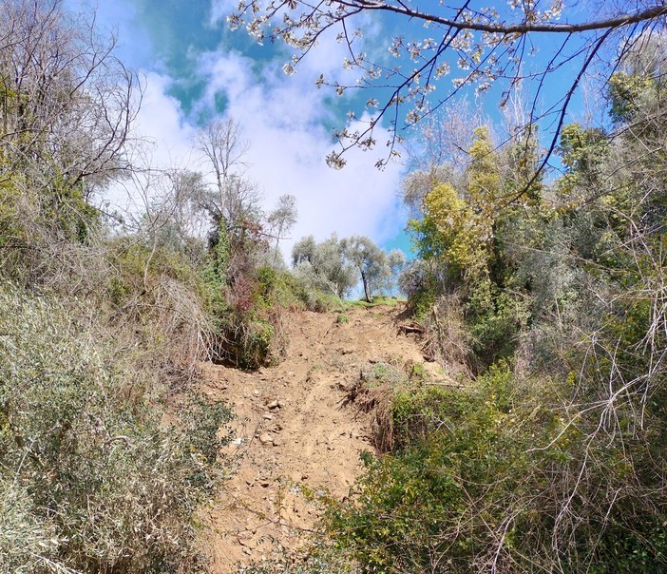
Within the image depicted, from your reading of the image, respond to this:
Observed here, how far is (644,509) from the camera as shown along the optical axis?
2619 mm

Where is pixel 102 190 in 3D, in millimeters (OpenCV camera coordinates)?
(-3911, -1630, 6746)

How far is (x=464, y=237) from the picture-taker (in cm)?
1098

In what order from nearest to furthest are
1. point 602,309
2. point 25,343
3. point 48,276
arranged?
point 25,343
point 602,309
point 48,276

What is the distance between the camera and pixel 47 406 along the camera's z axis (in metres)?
3.01

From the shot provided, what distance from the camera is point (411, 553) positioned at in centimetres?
299

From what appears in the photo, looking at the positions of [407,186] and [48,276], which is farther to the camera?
[407,186]

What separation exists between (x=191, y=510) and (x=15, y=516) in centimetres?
137

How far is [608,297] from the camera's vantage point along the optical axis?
3.48 meters

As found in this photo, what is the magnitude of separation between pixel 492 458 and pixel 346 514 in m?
1.33

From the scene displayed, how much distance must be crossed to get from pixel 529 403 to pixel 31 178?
19.7ft

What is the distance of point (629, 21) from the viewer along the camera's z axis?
1774 millimetres

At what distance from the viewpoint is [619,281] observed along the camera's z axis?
3734 mm

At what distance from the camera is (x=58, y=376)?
3119mm

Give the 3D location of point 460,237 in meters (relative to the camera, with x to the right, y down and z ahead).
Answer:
(3.57, -1.40, 11.22)

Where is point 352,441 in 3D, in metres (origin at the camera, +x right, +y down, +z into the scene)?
(0.31, 2.61, 6.74)

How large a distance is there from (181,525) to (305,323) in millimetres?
7691

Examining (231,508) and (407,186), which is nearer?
(231,508)

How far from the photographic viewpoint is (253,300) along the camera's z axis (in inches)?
366

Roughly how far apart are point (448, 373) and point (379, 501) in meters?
5.66

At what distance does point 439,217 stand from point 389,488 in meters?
9.38

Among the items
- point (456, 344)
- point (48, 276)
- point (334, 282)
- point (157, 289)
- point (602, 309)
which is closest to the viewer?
point (602, 309)
